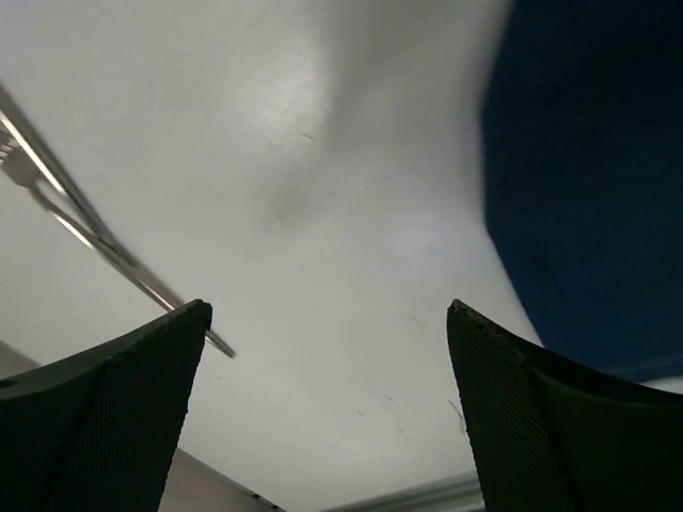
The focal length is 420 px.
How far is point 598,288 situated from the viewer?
0.22 m

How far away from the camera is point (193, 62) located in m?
0.18

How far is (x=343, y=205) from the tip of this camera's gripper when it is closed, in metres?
0.08

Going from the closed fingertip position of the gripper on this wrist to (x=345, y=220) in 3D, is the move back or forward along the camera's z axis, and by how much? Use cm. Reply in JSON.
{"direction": "forward", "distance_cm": 7.1}

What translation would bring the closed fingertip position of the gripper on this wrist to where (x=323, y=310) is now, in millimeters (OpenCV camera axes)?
(-5, 15, 115)

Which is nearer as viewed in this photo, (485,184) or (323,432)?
(485,184)

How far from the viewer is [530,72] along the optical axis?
0.16 m

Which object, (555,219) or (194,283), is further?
(194,283)

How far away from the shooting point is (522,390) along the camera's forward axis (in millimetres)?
86

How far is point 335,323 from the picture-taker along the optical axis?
0.27 meters

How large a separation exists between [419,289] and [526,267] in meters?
0.06

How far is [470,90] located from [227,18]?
0.341 ft

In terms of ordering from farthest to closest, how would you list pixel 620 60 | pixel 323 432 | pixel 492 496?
pixel 323 432, pixel 620 60, pixel 492 496

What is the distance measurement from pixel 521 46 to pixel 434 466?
32.5 cm

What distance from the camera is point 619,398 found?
64 millimetres

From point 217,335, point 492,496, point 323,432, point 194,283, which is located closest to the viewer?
point 492,496

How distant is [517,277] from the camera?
0.22 meters

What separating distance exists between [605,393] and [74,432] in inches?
3.69

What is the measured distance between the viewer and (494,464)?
102 millimetres

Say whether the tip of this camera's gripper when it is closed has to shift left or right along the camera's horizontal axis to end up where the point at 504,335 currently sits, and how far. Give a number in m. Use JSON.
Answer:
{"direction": "right", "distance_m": 0.048}

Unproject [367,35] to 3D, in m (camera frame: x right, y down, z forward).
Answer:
(0.010, -0.088, 0.164)

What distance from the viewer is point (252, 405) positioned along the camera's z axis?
1.132 feet

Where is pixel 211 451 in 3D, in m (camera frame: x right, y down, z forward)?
(-0.127, 0.188, 0.408)

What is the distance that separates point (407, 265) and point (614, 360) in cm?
13.8

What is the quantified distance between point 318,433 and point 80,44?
1.023 ft

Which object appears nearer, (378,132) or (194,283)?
(378,132)

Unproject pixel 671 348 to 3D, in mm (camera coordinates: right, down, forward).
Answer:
(184, 49, 231)
